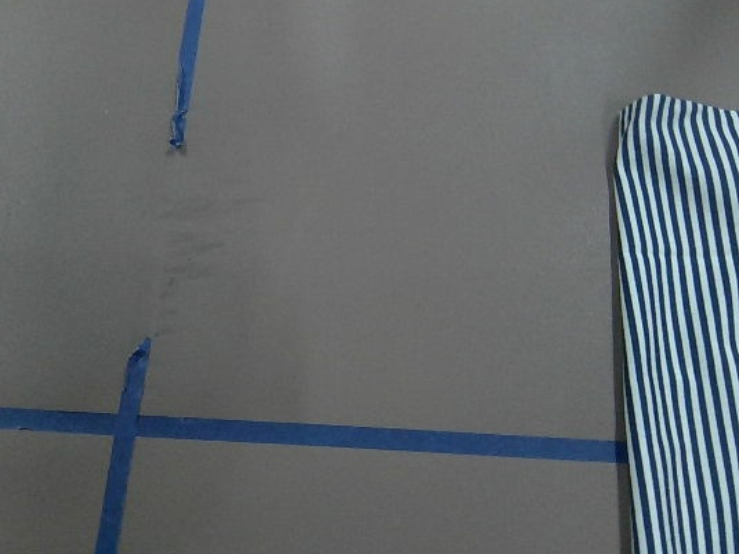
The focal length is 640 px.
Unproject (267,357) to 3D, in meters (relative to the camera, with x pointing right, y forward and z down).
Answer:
(-0.049, 0.308, 0.039)

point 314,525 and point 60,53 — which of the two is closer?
point 314,525

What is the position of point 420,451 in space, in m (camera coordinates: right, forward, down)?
(0.023, 0.295, 0.080)

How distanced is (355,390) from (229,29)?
0.22 metres

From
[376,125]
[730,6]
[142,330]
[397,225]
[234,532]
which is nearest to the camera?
[234,532]

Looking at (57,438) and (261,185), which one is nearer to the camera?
(57,438)

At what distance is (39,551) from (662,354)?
0.984 ft

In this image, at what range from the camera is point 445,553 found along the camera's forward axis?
0.28m

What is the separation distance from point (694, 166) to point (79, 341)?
0.33m

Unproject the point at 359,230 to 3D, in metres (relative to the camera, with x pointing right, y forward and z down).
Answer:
(-0.005, 0.333, -0.024)

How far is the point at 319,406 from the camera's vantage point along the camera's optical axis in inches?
11.83

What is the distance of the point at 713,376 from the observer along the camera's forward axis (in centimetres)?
30.9

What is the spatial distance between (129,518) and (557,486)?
7.56 inches

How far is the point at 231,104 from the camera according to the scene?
358 mm

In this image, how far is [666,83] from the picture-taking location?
373 millimetres

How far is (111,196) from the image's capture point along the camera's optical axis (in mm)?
335

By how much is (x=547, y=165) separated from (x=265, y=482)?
0.22 metres

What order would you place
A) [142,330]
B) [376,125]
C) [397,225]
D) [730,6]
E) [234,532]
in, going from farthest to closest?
[730,6], [376,125], [397,225], [142,330], [234,532]

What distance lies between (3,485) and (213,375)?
0.10 m

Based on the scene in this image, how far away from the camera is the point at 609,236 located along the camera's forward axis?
33.7 centimetres

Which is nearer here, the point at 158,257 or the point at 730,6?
the point at 158,257

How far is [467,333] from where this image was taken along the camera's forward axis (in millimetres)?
316

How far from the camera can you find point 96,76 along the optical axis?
36.1cm
